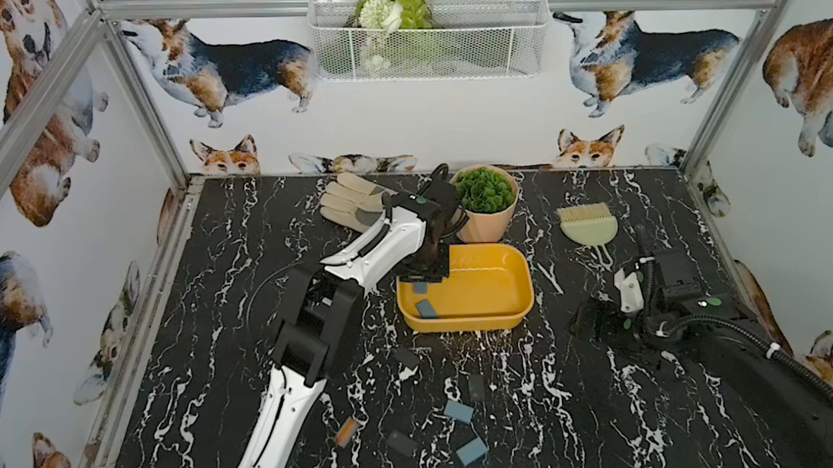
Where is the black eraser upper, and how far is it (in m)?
(403, 354), 0.960 m
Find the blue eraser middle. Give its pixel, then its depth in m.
(457, 410), 0.891 m
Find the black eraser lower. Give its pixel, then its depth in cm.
(397, 441), 85.6 cm
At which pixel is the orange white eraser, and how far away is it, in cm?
(347, 430), 86.5 cm
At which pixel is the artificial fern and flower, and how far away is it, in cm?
(394, 10), 83.3 cm
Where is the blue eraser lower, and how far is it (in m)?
(474, 449), 0.849 m
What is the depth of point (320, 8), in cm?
93.1
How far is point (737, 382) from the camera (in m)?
0.559
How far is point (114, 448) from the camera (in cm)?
87.7
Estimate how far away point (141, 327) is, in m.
1.025
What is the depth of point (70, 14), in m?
0.888
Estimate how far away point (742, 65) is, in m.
1.045
